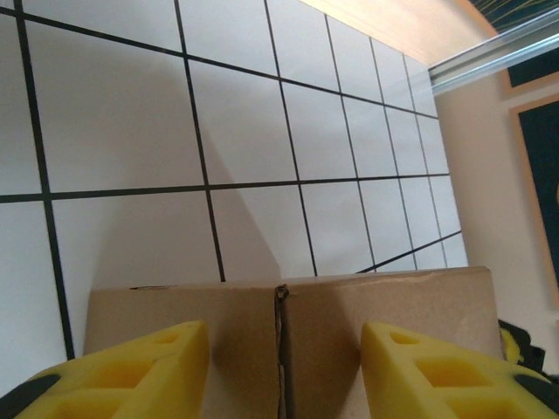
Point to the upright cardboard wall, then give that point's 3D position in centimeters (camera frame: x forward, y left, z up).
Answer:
(402, 304), at (11.4, -4.1, -3.1)

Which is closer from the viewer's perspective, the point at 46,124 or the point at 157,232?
the point at 46,124

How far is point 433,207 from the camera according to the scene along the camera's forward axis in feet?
1.731

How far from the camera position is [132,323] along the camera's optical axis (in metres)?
0.137

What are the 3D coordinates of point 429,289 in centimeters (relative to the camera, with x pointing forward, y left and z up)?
(12.9, -5.7, -2.9)

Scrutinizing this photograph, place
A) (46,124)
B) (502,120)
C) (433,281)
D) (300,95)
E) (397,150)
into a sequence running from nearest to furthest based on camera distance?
1. (433,281)
2. (46,124)
3. (300,95)
4. (397,150)
5. (502,120)

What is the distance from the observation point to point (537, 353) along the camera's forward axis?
22.2 cm

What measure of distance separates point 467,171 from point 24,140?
25.21 inches

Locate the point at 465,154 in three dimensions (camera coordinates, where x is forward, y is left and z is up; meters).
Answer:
(0.612, -0.334, 0.102)

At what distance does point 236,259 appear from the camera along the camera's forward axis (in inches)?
10.15

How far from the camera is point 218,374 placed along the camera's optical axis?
0.092 meters

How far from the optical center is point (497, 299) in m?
0.593

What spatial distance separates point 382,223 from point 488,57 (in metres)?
0.374

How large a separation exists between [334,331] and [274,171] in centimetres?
22.3

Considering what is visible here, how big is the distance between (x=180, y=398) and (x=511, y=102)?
0.673 meters

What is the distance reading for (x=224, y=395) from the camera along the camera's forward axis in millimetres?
89

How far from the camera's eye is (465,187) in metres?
0.615

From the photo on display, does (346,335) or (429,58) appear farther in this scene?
(429,58)
